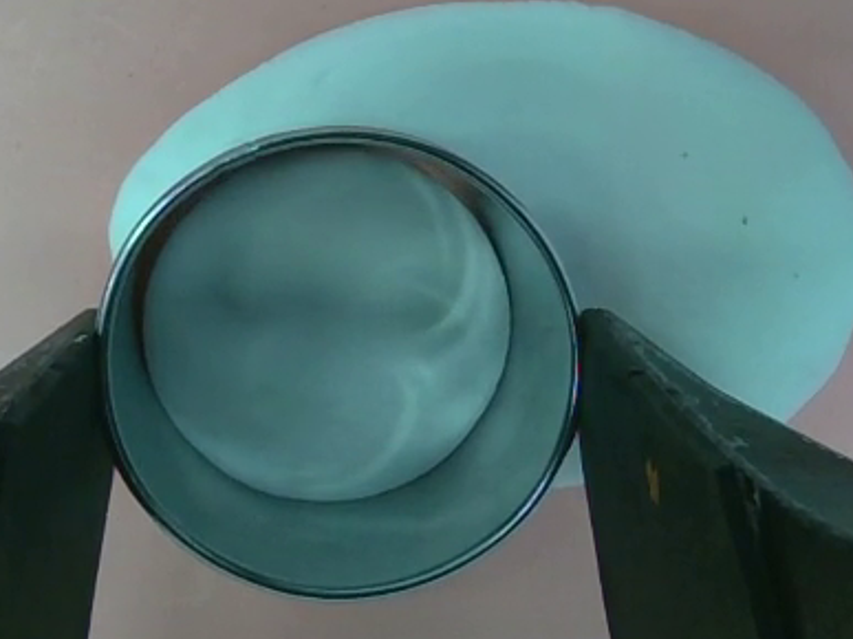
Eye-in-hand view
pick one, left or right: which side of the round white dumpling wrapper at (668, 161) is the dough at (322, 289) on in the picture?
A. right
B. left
B

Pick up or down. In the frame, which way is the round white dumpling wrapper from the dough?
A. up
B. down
A

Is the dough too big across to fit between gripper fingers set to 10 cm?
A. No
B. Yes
A

